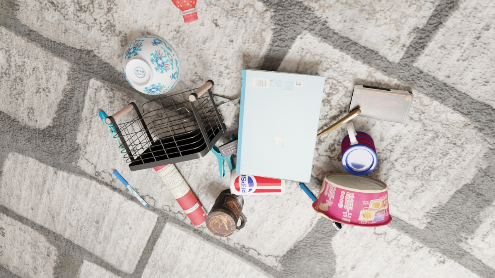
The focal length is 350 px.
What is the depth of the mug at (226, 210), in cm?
94.4
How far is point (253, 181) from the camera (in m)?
0.854
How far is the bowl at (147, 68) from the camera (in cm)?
83.3
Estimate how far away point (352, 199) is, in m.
0.773
